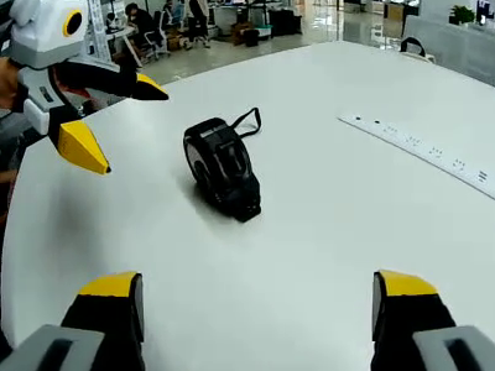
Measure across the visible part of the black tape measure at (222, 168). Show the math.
True size ~ 9.4 cm
Endpoints: (222, 119), (222, 210)
Apparent size = 210 - 119 = 91 px
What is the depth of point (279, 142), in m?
0.379
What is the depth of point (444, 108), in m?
0.447
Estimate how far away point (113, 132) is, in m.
0.457
